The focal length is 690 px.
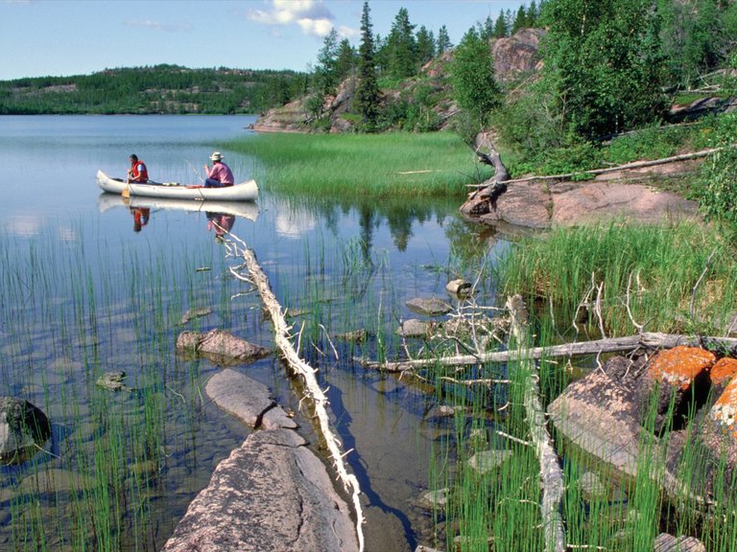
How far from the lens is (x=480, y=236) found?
15422 millimetres

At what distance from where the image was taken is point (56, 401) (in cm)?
646

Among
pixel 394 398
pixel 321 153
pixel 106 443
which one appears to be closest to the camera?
pixel 106 443

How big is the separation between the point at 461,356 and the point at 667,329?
2.55 m

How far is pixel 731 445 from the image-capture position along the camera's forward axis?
15.0 feet

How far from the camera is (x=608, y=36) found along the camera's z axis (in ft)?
68.4

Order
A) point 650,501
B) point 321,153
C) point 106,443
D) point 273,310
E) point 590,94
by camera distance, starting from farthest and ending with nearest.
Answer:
point 321,153 → point 590,94 → point 273,310 → point 106,443 → point 650,501

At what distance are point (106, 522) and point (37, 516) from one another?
1.73 ft

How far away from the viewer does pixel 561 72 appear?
66.8ft

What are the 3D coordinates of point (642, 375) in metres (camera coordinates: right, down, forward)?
(2.31, 0.84, 5.77)

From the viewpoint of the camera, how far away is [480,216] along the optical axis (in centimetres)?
1763

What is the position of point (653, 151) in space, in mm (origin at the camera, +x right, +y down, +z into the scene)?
(7209, -3148, 17305)

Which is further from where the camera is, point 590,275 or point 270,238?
point 270,238

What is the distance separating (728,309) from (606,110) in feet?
48.6

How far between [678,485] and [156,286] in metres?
7.58

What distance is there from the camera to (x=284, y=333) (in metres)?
7.44

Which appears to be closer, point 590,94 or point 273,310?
point 273,310

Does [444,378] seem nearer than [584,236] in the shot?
Yes

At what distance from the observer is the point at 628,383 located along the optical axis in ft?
19.2

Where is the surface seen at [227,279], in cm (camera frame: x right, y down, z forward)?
(-212, 5, 1057)

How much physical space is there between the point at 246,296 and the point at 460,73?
2441 centimetres

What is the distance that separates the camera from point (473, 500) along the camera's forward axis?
458 cm

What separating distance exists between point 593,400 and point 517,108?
16.7 meters
